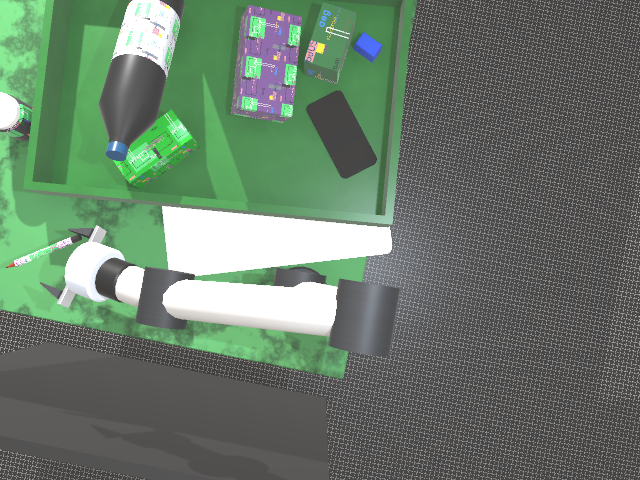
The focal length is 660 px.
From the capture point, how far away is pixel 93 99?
1150 millimetres

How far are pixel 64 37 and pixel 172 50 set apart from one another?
0.708ft

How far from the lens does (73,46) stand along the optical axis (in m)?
1.154

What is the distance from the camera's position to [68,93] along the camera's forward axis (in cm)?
115.0

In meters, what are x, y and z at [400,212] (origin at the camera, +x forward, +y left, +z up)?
(1.895, -0.231, 0.079)

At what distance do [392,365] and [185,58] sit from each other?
1.079 meters

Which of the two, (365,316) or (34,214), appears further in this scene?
(34,214)

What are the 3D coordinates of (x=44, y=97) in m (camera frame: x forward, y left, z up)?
(1.085, 0.452, 0.234)

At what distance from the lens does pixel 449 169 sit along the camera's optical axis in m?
1.901

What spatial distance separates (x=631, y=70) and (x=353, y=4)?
3.726ft

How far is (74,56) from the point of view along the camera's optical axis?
1154 mm

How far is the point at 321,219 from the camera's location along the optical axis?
1.102m

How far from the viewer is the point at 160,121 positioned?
1074 mm

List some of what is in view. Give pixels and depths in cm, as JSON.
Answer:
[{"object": "box", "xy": [329, 43], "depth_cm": 107.6}, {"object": "block", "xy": [368, 47], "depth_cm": 112.0}]

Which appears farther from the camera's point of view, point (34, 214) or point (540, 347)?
point (540, 347)

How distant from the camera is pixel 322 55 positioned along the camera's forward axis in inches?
42.34

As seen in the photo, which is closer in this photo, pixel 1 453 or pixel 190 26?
pixel 190 26

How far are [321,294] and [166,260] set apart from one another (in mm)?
432
